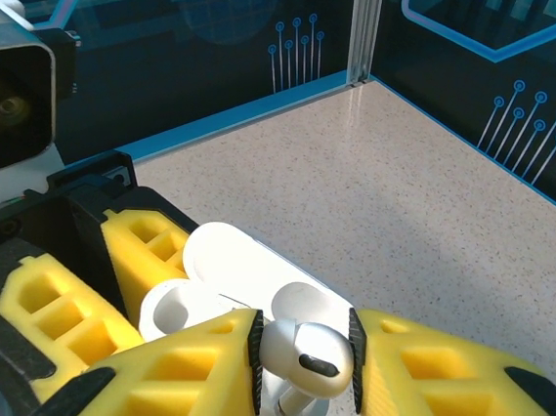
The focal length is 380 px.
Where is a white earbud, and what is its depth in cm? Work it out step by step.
Pixel: (309, 354)
Opposite edges: (272, 372), (350, 346)
Size in the image = sqrt((350 - 272)^2 + (372 - 346)^2) = 82 px
Physical size: about 1.8 cm
Depth = focal length * physical size / size in the image = 380 * 1.8 / 82 = 8.3 cm
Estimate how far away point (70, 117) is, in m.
0.601
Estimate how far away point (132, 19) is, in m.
0.563
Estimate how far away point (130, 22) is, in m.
0.566
